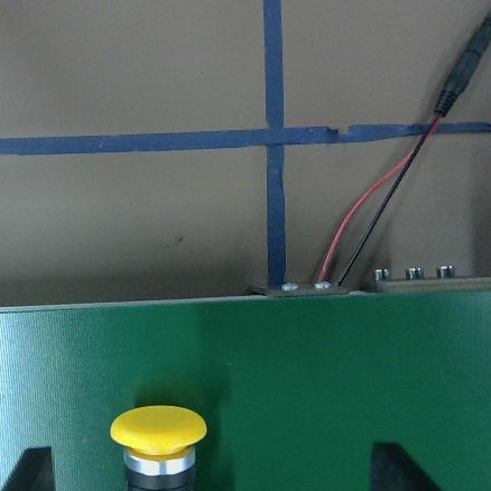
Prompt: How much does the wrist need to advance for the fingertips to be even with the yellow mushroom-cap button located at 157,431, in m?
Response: 0.06

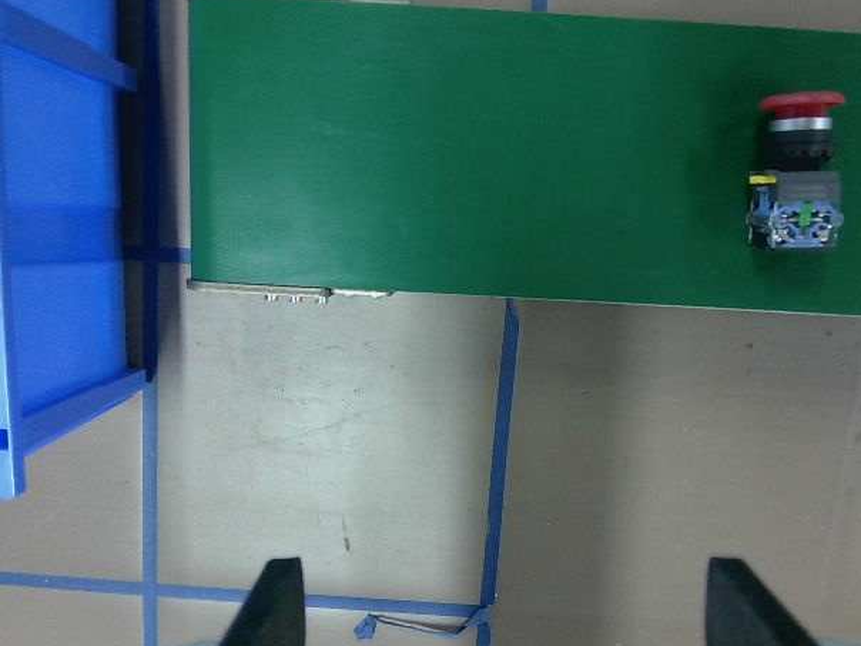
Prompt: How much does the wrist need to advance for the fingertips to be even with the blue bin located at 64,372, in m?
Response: 0.21

